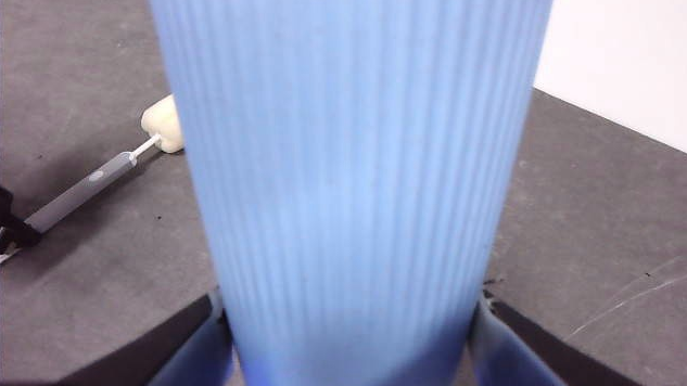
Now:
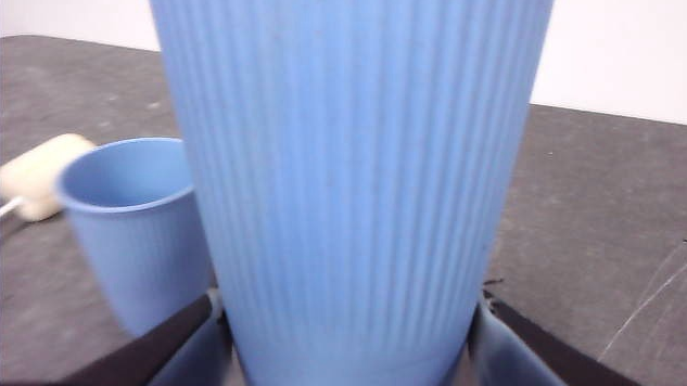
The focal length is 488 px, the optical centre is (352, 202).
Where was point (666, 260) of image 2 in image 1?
[631, 288]
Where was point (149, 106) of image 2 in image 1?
hidden
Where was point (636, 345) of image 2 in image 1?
[582, 349]
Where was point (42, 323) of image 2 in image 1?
[184, 245]
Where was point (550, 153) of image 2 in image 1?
[578, 165]
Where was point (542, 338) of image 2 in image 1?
on the gripper
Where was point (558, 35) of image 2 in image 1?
[621, 53]
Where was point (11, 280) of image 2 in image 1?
[157, 204]
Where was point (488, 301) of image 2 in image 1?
on the gripper
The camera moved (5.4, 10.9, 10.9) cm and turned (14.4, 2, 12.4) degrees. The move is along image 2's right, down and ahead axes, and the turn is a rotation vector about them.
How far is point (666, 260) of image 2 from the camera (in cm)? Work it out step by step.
In image 1: (631, 288)
Lens distortion: small
Corrected for the turn = (631, 288) rotated by (-14.4, -2, -12.4) degrees = (651, 353)
Parallax in y = 353 - 260 = 93 px
Pixels from centre = 353 - 202 = 151 px
Depth = (focal length * move down - pixels from centre * move ahead) / parallax = (488 * 10.9 - 151 * 10.9) / 93 = (5319.2 - 1645.9) / 93 = 3673.3 / 93 = 39.5 cm
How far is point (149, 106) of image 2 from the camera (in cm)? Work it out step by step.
In image 1: hidden, so can't triangulate
Depth by eye: about 63.3 cm
